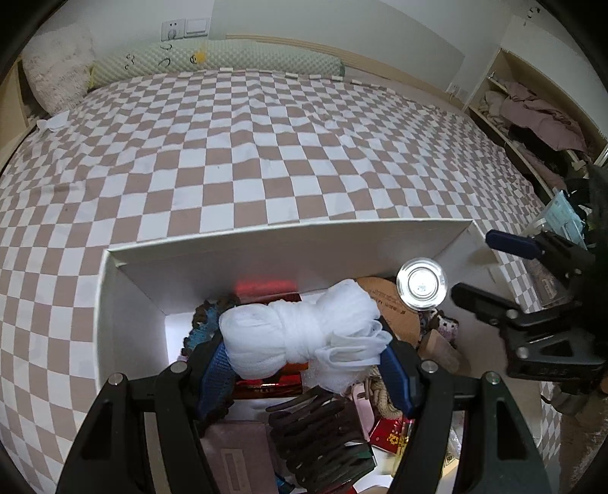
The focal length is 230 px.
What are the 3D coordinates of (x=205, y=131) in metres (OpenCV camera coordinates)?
(-0.165, -0.221, 0.330)

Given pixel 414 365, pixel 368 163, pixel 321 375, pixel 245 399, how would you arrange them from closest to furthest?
pixel 414 365 → pixel 321 375 → pixel 245 399 → pixel 368 163

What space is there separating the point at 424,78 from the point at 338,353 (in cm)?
130.7

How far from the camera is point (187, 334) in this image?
189mm

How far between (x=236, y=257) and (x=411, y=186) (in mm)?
369

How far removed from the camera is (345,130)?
0.43 m

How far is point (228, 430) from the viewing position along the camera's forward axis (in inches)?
5.38

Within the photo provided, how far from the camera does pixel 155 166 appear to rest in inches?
10.60

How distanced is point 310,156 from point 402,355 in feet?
1.10

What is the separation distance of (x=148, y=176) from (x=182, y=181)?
0.06 meters

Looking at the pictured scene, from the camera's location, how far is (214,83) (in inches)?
17.54

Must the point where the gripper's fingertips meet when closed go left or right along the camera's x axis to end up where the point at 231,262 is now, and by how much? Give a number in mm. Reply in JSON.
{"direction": "left", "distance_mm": 44}

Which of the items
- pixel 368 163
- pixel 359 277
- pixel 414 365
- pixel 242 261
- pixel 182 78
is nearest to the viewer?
pixel 414 365

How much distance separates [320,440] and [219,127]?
0.45 meters

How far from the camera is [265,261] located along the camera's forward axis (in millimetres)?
156

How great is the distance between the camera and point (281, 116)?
1.307 feet

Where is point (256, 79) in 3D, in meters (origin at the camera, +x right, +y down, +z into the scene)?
(-0.123, -0.495, 0.488)

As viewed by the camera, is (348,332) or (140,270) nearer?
(348,332)

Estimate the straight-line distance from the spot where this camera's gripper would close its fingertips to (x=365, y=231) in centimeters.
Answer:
7.5

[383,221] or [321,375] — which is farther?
[383,221]

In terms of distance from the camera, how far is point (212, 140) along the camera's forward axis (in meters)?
0.32

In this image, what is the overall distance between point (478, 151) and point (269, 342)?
102.8 cm

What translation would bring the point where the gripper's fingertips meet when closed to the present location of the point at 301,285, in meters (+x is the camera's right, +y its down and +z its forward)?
(0.000, -0.012, 0.079)

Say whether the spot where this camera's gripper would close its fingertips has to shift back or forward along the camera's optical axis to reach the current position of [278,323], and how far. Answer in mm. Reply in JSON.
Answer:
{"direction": "back", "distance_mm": 32}

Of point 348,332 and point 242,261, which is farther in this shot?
point 242,261

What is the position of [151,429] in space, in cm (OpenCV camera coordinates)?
(-9.8, 11.0, 9.7)

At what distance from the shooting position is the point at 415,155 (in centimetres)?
45.4
